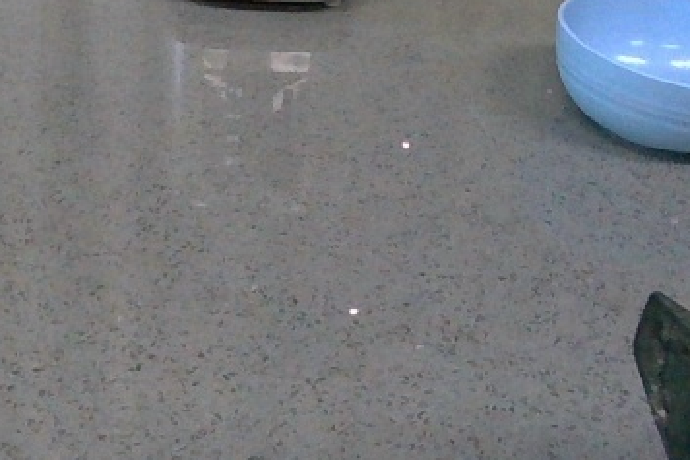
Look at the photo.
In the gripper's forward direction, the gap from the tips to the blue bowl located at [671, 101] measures 0.257 meters.
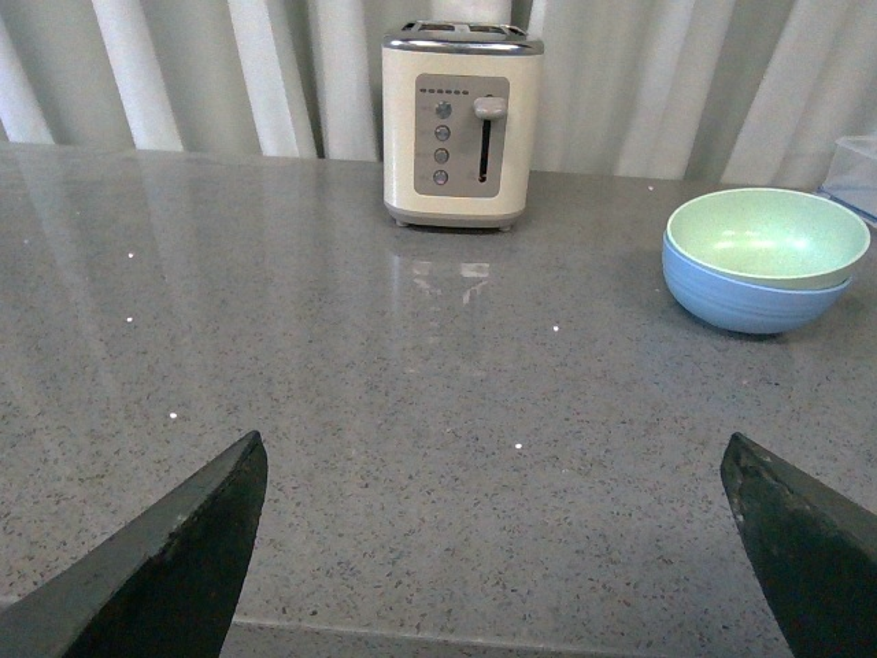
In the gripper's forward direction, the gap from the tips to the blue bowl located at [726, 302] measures 0.265 meters.
